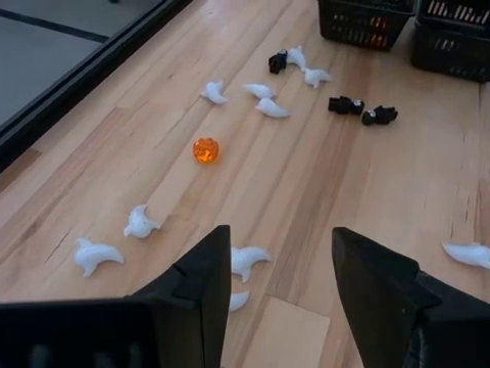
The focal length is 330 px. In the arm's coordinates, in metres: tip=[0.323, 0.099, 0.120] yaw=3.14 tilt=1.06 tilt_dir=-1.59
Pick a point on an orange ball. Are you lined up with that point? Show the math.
Orange ball: pixel (204, 150)
Spot straight below the gripper: (279, 349)
Offset right in the image ≈ -0.061 m
Offset up in the image ≈ 0.155 m
Image right, in the arm's axes = (cos(yaw), sin(yaw)) = (cos(3.14), sin(3.14)) = (-1.000, 0.002)
Image up, in the arm's axes = (-sin(yaw), cos(yaw)) = (-0.002, -1.000)
Move = offset right × image right + offset up × image up = -0.061 × (-1.000, 0.002) + 0.155 × (-0.002, -1.000) = (0.061, -0.155) m
New position = tip + move = (0.323, 0.099) + (0.061, -0.155) = (0.384, -0.056) m
Length of the move = √(0.061² + (-0.155)²) = 0.167 m
Lined up (within 0.02 m)? 0.167 ≥ 0.02, so no
